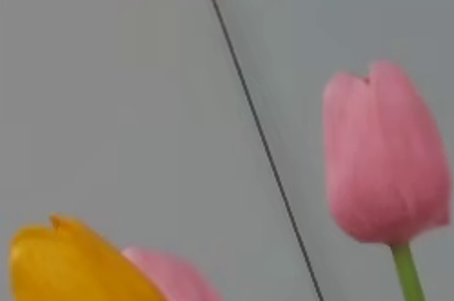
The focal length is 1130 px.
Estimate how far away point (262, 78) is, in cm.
81.6
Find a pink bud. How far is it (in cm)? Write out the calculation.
Position in the image: (391, 185)
Opposite edges: (325, 157), (444, 149)
Size in pixels = sqrt((444 - 325)^2 + (157 - 149)^2) = 119 px
Physical size: about 2.8 cm
Distance from the camera = focal length * physical size / size in pixels = 1130 * 2.8 / 119 = 26.6 cm
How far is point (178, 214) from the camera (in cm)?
80.9
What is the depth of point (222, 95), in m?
0.823
